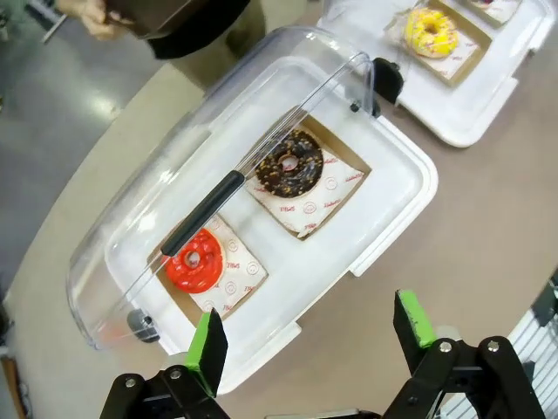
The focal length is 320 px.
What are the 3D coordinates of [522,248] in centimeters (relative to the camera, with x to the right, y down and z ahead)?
(41.9, 5.4, 41.1)

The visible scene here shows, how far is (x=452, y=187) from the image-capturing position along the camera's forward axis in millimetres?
426

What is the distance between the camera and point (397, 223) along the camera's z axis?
1.371ft

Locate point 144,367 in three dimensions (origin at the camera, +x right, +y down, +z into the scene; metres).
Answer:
(-0.193, 0.228, 0.412)

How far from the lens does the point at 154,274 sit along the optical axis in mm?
397

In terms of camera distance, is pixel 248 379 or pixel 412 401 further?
pixel 248 379

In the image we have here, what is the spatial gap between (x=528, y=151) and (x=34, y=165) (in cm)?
204.3

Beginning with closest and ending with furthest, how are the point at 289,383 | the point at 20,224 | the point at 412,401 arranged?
1. the point at 412,401
2. the point at 289,383
3. the point at 20,224

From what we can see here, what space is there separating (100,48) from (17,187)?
93.7 cm

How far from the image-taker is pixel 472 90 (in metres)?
0.43

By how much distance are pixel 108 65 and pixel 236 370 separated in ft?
5.63

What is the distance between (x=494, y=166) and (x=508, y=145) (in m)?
0.06

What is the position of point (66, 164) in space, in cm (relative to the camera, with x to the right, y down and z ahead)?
(-107.4, -27.0, 139.8)

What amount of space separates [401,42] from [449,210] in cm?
28.1

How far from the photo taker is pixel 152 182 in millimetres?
448

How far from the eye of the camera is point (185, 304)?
0.41 m

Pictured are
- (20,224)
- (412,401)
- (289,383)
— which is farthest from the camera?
(20,224)

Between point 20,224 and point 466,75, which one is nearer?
point 466,75

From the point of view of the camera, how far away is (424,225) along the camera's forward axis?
423 millimetres

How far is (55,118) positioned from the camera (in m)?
1.43

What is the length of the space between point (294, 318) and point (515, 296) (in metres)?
0.37

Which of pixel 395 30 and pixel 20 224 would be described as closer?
pixel 395 30

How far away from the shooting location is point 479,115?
0.43 meters
